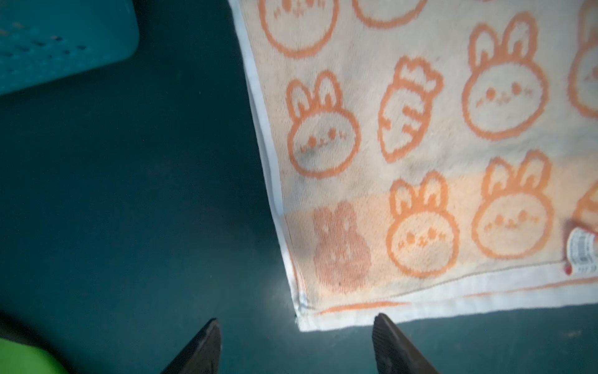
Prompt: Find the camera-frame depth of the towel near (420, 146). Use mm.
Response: 137 mm

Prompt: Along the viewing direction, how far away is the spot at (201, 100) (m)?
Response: 0.154 m

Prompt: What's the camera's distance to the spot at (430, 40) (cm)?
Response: 12.8 cm

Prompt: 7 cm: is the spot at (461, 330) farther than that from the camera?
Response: yes

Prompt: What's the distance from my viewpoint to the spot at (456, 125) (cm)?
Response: 13.3 cm

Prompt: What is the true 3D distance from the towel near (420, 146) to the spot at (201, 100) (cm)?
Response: 15.7 cm

